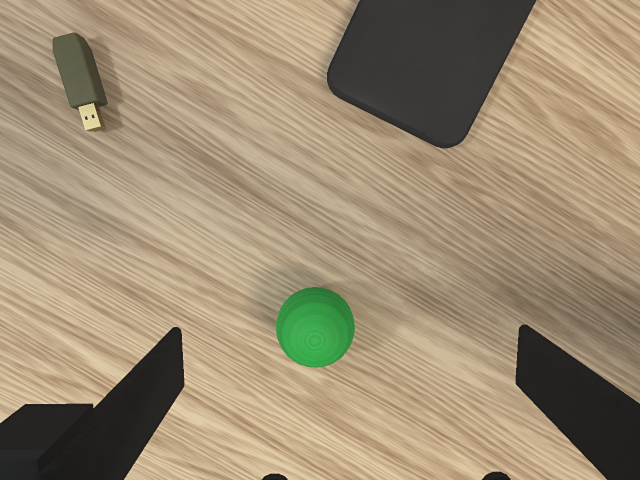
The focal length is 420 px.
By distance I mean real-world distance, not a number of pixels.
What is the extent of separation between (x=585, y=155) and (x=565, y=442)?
0.534 ft

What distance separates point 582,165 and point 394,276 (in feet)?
0.377

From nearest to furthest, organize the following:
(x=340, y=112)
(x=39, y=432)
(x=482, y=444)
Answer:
(x=39, y=432) → (x=340, y=112) → (x=482, y=444)

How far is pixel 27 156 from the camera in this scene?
0.220 meters

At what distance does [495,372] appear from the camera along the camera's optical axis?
0.236 m

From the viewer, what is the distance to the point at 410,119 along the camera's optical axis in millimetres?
210

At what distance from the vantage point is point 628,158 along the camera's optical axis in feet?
0.725

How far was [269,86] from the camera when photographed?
0.708 ft

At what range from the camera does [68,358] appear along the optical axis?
0.234 metres

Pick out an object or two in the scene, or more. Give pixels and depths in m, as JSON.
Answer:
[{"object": "plug", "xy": [80, 79], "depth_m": 0.204}, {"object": "ball", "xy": [315, 327], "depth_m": 0.192}]

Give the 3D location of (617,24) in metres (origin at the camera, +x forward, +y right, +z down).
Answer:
(0.212, 0.151, -0.109)

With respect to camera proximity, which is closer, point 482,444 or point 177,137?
point 177,137

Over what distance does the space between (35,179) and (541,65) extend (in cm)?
27.1

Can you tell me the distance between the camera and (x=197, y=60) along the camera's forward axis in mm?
214

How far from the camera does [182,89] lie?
216 millimetres

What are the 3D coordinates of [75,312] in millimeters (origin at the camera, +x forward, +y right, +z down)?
(231, -135, 40)

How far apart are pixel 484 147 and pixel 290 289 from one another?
12.8cm
